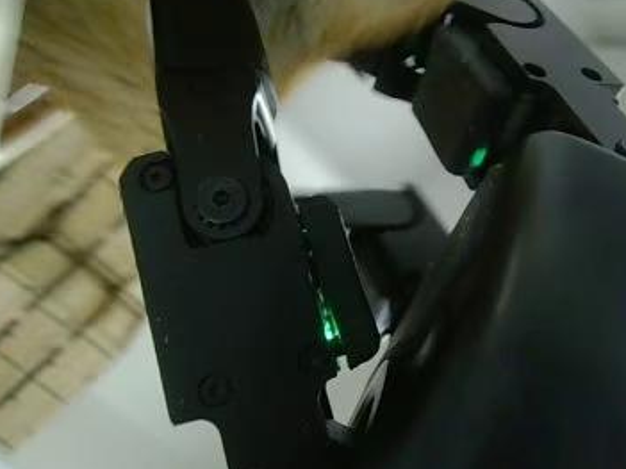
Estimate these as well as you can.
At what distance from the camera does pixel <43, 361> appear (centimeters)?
348 cm
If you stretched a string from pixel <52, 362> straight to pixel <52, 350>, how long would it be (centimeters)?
9 cm
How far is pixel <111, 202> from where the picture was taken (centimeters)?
348 cm
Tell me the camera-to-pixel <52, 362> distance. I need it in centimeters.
347 cm
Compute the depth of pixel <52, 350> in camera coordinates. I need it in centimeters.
343 cm
